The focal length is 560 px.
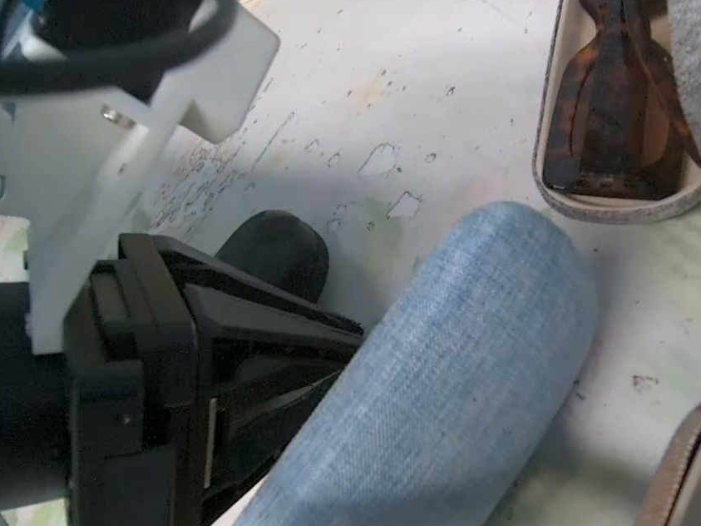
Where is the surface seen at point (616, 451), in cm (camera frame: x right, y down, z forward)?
(8.1, 5.3, 16.2)

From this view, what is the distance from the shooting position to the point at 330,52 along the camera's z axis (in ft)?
1.170

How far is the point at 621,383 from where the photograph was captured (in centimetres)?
16.9

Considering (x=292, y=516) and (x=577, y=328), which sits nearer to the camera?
(x=292, y=516)

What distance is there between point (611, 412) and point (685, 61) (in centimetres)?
9.6

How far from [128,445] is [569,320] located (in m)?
0.116

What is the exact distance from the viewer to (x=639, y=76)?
18.5 centimetres

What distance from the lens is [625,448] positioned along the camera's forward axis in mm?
160

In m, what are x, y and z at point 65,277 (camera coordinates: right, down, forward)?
(-0.063, 0.003, 0.131)

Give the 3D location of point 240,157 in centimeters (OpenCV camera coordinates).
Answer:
(-6.7, -6.1, 36.4)

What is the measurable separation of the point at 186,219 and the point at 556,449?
10.70 inches

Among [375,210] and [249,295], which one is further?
[375,210]

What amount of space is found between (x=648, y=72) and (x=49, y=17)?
173 millimetres

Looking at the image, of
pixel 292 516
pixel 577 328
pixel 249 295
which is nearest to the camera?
pixel 292 516

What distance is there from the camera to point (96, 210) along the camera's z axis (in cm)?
13.3

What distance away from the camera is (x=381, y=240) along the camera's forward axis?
0.854ft

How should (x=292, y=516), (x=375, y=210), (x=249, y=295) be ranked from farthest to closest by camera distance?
(x=375, y=210) → (x=249, y=295) → (x=292, y=516)

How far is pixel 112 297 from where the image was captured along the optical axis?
0.142 m

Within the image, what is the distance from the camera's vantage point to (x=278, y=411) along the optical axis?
17.3 cm

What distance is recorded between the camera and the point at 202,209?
36.3 centimetres

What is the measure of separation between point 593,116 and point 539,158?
0.88 inches

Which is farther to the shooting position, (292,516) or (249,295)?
(249,295)

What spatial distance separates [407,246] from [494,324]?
11.1 centimetres
